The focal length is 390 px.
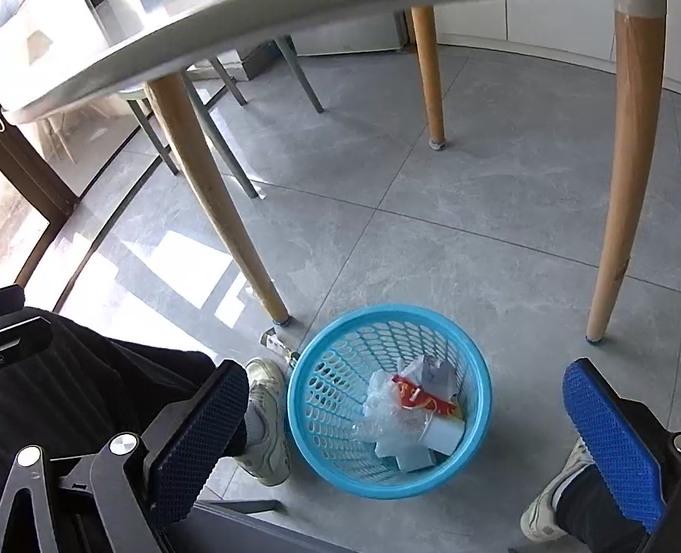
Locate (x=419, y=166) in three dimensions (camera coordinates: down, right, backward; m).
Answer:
(-0.295, 0.208, -1.012)

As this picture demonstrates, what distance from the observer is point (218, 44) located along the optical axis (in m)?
0.079

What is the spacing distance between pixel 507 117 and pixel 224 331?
3.228 feet

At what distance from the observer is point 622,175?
0.330 meters

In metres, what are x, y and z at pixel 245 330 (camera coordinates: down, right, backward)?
(0.128, -0.227, -0.909)

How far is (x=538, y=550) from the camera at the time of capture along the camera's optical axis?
0.495 meters

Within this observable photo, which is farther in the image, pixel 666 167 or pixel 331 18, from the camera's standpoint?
pixel 666 167

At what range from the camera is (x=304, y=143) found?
1.209 metres

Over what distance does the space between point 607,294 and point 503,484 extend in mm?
376

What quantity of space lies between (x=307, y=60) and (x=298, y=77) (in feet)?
1.676

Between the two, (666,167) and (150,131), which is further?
(150,131)

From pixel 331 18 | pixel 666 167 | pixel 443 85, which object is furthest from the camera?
pixel 443 85

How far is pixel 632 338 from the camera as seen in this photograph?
0.618m

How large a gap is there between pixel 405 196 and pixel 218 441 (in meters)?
0.932

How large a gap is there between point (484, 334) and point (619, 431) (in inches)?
27.90

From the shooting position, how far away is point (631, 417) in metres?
0.066

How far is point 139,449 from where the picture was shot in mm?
72

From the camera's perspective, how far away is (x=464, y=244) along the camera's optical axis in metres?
0.850

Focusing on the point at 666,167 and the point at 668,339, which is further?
the point at 666,167

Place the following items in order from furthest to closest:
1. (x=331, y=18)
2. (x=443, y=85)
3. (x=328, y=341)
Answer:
(x=443, y=85)
(x=328, y=341)
(x=331, y=18)

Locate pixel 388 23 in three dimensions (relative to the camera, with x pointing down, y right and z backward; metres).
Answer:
(-0.933, 0.144, -1.233)

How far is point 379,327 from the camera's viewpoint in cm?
57.7

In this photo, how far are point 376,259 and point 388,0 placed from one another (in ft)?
2.744
